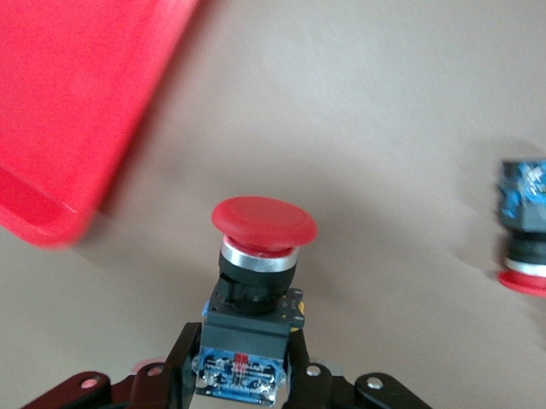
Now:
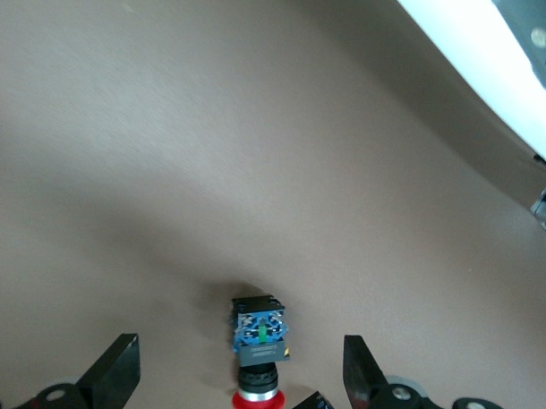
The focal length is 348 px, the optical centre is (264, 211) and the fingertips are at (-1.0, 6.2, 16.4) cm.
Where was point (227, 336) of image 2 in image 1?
[493, 206]
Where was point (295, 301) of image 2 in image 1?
out of view
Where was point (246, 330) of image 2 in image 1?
[533, 186]
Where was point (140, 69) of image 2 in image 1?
out of view
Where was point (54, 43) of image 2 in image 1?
out of view
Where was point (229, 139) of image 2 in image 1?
out of view
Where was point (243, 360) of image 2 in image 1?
[526, 222]
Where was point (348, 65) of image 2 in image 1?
out of view
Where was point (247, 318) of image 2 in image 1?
[534, 169]
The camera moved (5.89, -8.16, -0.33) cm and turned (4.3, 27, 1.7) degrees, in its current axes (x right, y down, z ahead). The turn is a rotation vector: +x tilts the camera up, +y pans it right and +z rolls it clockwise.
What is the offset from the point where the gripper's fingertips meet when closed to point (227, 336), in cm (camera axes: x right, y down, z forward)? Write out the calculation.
In image 1: (493, 206)
Lens distortion: small
Corrected for the turn = (493, 206) rotated by (-4.3, -27, -1.7) degrees = (303, 228)
Shift in y = 228 - 336 = -108 px
Pixels from centre = 228 - 211 = 17 px
Depth = (focal length * move down - pixels from centre * move ahead) / shift = (348 * (-8.16) - 17 * (-0.33)) / (-108) = (-2839.68 - (-5.61)) / (-108) = -2834.07 / (-108) = 26.2 cm
Right of the camera = (x - centre x) * depth / focal length = (227 - 264) * 26.2 / 348 = -2.8 cm
Down from the camera = (y - centre y) * depth / focal length = (336 - 211) * 26.2 / 348 = 9.4 cm
Offset = (right, down, depth) - fingertips = (-2.8, 9.4, 26.2) - (-1.0, 6.2, 16.4) = (-1.8, 3.2, 9.8) cm
Would the fingertips close on that exact spot? no
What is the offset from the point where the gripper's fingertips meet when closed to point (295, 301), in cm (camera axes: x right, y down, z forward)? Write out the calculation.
In image 1: out of view, so can't triangulate
Depth by eye ≈ 27.6 cm
Right of the camera = (x - centre x) * depth / focal length = (295 - 264) * 27.6 / 348 = 2.5 cm
Down from the camera = (y - centre y) * depth / focal length = (301 - 211) * 27.6 / 348 = 7.1 cm
Offset = (right, down, depth) - fingertips = (2.5, 7.1, 27.6) - (-1.0, 6.2, 16.4) = (3.5, 0.9, 11.2) cm
Would the fingertips close on that exact spot? no
